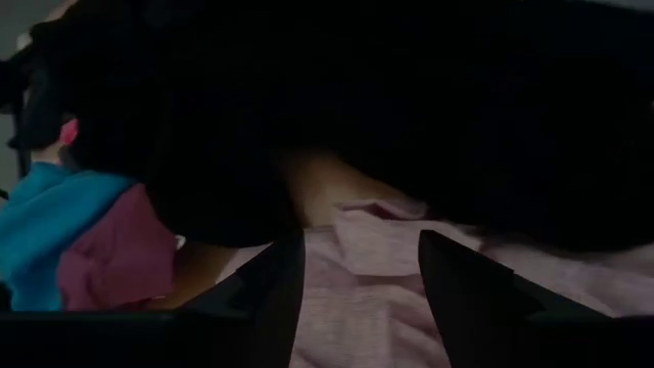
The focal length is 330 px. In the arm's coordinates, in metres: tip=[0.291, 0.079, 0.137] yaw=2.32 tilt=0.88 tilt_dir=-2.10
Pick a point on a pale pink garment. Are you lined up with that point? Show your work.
Pale pink garment: at (366, 326)
Spot straight below the gripper: (399, 285)
Error right in the picture ~ -0.020 m
Error up in the picture ~ -0.020 m
Picture right, in the arm's axes = (cos(yaw), sin(yaw)) = (cos(2.32), sin(2.32)) = (-0.681, 0.732)
Picture up, in the arm's axes = (-sin(yaw), cos(yaw)) = (-0.732, -0.681)
Move = error right * picture right + error up * picture up = -0.020 * (-0.681, 0.732) + (-0.020) * (-0.732, -0.681) = (0.028, -0.001) m
Target = tip + move = (0.291, 0.079) + (0.028, -0.001) = (0.319, 0.078) m
Distance to move = sqrt(0.028**2 + (-0.001)**2) = 0.028 m
Lined up (within 0.02 m)? 0.028 >= 0.02, so no
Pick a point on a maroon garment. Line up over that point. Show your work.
Maroon garment: at (114, 271)
Spot straight below the gripper: (399, 285)
Error right in the picture ~ -0.197 m
Error up in the picture ~ 0.018 m
Picture right, in the arm's axes = (cos(yaw), sin(yaw)) = (cos(2.32), sin(2.32)) = (-0.681, 0.732)
Picture up, in the arm's axes = (-sin(yaw), cos(yaw)) = (-0.732, -0.681)
Move = error right * picture right + error up * picture up = -0.197 * (-0.681, 0.732) + 0.018 * (-0.732, -0.681) = (0.121, -0.156) m
Target = tip + move = (0.291, 0.079) + (0.121, -0.156) = (0.412, -0.077) m
Distance to move = sqrt(0.121**2 + (-0.156)**2) = 0.197 m
Lined up already (within 0.02 m)? 0.197 >= 0.02, so no
